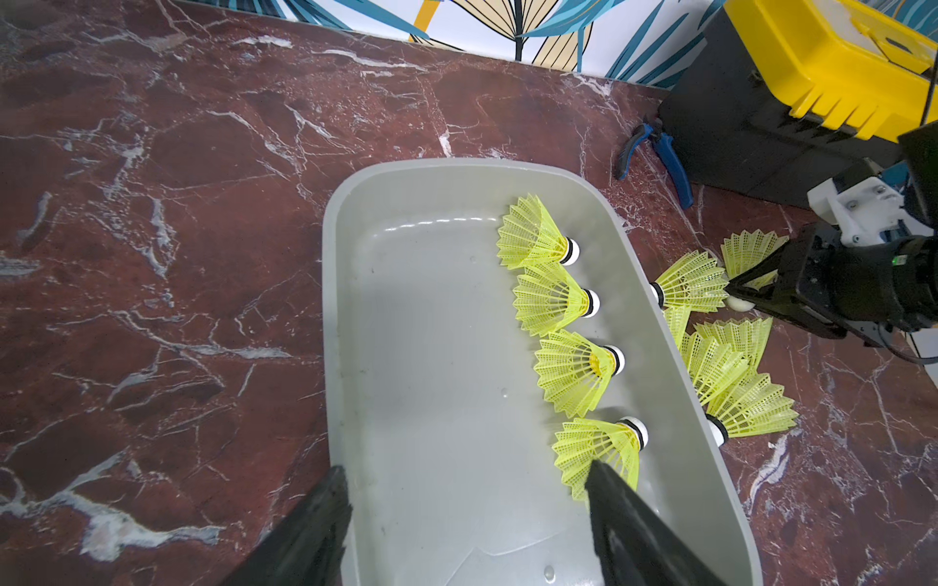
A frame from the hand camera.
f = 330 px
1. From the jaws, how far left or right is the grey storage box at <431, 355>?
Left 30 millimeters
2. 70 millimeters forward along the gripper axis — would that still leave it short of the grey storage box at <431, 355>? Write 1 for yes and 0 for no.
1
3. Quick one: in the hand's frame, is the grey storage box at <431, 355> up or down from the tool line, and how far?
Down 78 millimeters
